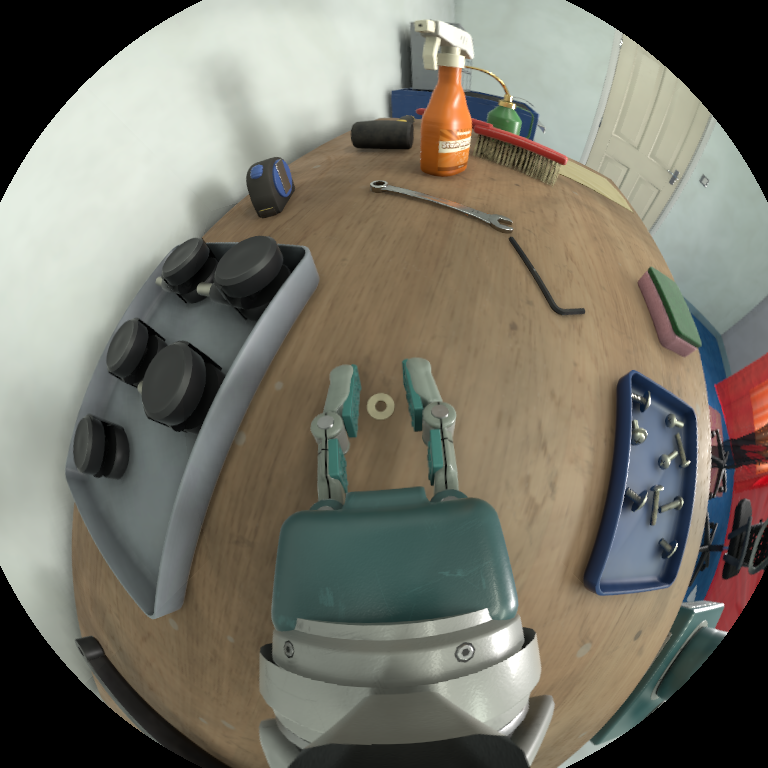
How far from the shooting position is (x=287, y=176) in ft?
0.748

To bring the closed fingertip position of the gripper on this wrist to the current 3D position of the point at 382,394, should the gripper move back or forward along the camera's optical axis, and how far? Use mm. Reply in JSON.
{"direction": "forward", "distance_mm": 31}

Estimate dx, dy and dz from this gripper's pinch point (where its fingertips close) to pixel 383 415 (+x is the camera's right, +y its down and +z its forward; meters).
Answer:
(0.001, 0.016, 0.026)

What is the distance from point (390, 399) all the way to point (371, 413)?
0.045 feet

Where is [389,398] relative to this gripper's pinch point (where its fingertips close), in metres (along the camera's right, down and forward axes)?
(0.004, 0.007, 0.030)

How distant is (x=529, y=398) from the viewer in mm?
146

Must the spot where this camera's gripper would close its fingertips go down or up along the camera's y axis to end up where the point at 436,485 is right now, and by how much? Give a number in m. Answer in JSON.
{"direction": "down", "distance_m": 0.031}

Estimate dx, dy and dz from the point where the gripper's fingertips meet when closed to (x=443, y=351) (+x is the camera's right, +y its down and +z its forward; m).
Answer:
(0.039, -0.023, 0.041)

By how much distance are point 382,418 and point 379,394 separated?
0.015 meters

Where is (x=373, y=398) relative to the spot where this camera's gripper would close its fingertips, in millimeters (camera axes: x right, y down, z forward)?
(-5, 7, 30)

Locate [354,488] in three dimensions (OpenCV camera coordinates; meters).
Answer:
(-0.016, 0.058, 0.134)

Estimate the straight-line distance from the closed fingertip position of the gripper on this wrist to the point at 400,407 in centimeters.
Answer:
3.3

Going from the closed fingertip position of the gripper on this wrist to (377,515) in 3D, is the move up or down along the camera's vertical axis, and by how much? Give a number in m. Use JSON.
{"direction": "down", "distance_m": 0.029}

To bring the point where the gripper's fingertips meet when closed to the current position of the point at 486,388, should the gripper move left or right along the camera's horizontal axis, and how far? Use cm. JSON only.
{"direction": "right", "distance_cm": 6.5}

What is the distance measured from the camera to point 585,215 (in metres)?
0.232

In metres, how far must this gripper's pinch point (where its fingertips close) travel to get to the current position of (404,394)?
0.035

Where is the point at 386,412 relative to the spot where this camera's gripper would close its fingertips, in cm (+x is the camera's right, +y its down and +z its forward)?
(0.2, 1.4, 2.7)

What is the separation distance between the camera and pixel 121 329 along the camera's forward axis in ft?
0.442

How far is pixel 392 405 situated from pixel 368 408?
0.046ft

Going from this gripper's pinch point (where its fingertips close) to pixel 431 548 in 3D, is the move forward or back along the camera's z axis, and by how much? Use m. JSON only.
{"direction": "back", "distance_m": 0.073}
